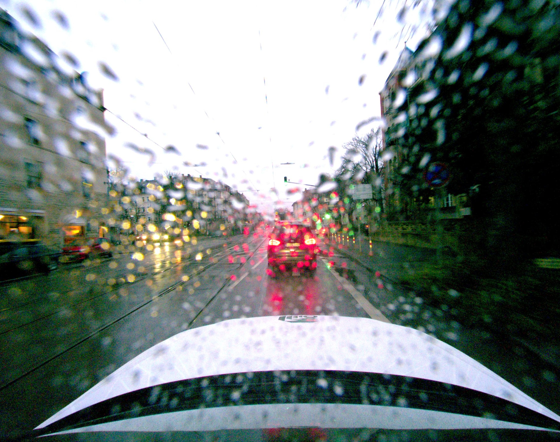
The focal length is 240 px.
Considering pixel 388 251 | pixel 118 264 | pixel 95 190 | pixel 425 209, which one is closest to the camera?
pixel 388 251

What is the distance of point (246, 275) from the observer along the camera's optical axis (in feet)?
24.8

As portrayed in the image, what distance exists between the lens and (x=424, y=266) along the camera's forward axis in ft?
19.0

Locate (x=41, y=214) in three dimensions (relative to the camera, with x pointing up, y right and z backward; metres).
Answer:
(0.51, -18.66, -20.28)

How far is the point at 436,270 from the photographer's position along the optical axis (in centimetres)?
491

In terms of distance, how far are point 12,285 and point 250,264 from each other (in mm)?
8070

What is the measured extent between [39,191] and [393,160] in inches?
1028

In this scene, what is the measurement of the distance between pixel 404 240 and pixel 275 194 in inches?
992

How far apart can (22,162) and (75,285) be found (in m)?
18.3

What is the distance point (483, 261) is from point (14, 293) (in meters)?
12.1

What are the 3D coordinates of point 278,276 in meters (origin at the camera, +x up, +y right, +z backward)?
(-1.83, 0.01, -7.98)

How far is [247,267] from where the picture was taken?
900 centimetres

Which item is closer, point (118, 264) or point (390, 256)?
point (390, 256)

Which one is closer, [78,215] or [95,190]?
[78,215]

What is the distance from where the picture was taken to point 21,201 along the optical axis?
18857 millimetres

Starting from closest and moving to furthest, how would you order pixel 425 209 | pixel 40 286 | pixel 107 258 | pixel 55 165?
pixel 40 286 → pixel 425 209 → pixel 107 258 → pixel 55 165

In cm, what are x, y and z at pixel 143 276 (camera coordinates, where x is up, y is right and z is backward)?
(-190, -466, -862)

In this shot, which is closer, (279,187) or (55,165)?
(55,165)

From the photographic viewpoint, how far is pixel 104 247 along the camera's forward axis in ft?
59.2

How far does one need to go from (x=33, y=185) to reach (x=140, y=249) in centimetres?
901

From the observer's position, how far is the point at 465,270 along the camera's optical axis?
14.9ft

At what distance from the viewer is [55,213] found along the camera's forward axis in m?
21.5

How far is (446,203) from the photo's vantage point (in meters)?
18.3
